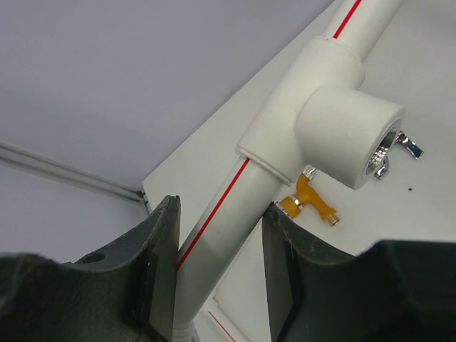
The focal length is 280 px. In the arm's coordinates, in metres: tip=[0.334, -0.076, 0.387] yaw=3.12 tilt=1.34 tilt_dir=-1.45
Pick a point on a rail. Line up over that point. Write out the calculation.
Rail: at (228, 207)
Where the gripper would land: (347, 265)
Gap right in the image: about 0.016 m (as if seen from straight overhead; perspective puts the point's pixel left of the landing spot)
Gap up in the image: about -0.010 m (as if seen from straight overhead; perspective puts the point's pixel above the landing spot)
Image right, in the arm's axes = (cos(yaw), sin(yaw)) = (cos(3.12), sin(3.12)) = (-1.000, 0.022)
Image up, in the arm's axes = (-sin(yaw), cos(yaw)) = (-0.022, -1.000)
Move = gap right * image right + gap up * image up = 0.016 * (-1.000, 0.022) + (-0.010) * (-0.022, -1.000) = (-0.016, 0.010) m
New position = tip + move = (0.334, -0.076) + (-0.016, 0.010) = (0.318, -0.066) m
Length of the move = sqrt((-0.016)^2 + 0.010^2) = 0.019 m
Lined up to begin with (within 0.02 m)? 0.019 < 0.02, so yes
